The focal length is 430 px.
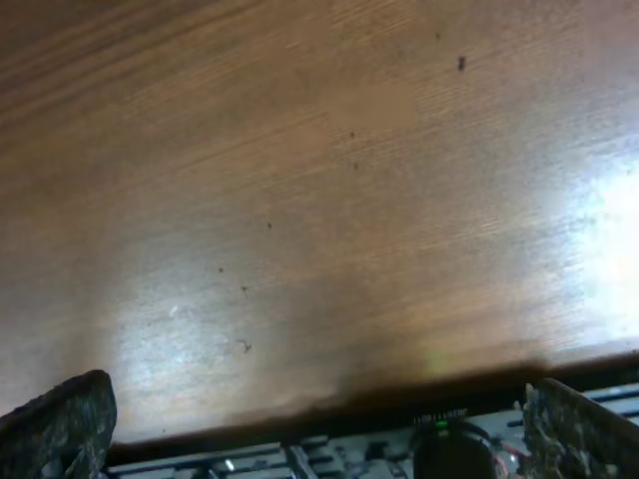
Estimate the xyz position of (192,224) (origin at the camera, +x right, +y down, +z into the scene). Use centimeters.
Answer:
(-9.5, -1.1, 32.3)

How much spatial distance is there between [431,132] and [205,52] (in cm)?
14.8

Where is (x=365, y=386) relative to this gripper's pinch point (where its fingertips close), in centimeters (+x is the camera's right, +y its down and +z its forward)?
(3.8, 9.1, 27.2)

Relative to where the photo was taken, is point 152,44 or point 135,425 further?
point 135,425

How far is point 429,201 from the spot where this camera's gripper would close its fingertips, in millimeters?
213

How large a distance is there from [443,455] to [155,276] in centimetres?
26.3

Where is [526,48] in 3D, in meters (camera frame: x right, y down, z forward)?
(0.115, -0.106, 0.237)

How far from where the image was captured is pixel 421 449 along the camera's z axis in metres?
0.342

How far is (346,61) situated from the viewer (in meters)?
0.256

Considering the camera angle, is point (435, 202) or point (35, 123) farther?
point (35, 123)

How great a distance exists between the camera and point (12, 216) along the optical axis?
1.139ft

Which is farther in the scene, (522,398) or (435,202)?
(522,398)

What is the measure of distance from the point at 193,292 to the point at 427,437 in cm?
21.9

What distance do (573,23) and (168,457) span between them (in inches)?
19.04

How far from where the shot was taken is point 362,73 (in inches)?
10.13

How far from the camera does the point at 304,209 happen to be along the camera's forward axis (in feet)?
0.995

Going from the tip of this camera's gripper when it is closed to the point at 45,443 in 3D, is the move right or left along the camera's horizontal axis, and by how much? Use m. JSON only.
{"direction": "left", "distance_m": 0.047}

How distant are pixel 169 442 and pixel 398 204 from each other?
1.139 feet

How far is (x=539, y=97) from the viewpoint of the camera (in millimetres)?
247

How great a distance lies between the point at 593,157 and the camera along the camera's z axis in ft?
0.842

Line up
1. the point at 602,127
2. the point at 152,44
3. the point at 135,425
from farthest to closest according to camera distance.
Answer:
1. the point at 135,425
2. the point at 152,44
3. the point at 602,127

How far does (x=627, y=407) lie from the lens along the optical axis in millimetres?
312

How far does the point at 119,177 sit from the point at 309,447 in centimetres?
27.6

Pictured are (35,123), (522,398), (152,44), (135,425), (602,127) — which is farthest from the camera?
(135,425)

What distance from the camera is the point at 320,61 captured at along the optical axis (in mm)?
258

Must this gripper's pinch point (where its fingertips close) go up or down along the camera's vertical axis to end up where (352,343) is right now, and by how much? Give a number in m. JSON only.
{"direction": "down", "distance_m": 0.050}

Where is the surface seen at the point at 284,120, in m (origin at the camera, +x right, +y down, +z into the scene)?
(-0.023, -0.076, 0.277)
